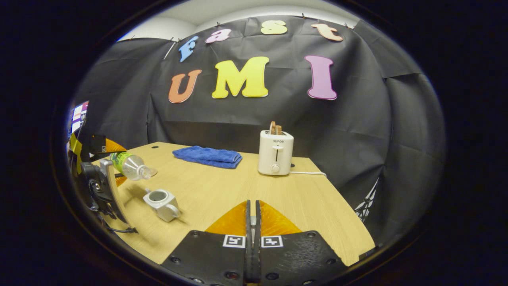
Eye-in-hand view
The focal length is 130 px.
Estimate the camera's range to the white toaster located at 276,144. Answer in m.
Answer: 0.445 m or so.
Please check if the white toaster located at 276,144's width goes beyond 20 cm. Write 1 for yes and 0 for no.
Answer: 0
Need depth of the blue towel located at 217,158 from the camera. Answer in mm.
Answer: 564 mm or so.
